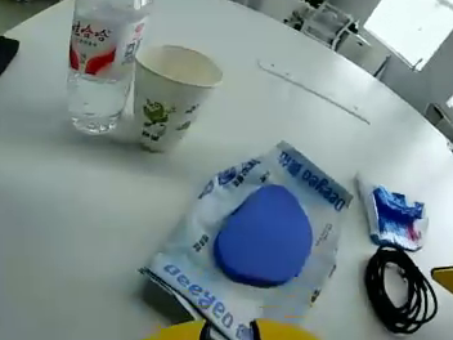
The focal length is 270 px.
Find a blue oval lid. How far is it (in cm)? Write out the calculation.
Location: (261, 233)
Opposite edges: (235, 210), (299, 274)
Span in pixels = sqrt((299 - 235)^2 + (274 - 210)^2) = 91 px
Physical span ≈ 7.4 cm
Distance from the camera = focal length * physical span / span in pixels = 270 * 7.4 / 91 = 22.0 cm
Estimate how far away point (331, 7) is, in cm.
249.2
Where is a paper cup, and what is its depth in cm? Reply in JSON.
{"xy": [171, 95], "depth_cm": 18.6}
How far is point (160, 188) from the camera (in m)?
0.218
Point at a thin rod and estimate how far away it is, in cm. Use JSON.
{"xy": [313, 89], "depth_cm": 50.6}
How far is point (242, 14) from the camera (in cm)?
71.4
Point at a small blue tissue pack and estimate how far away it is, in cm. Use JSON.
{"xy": [394, 215], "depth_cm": 32.7}
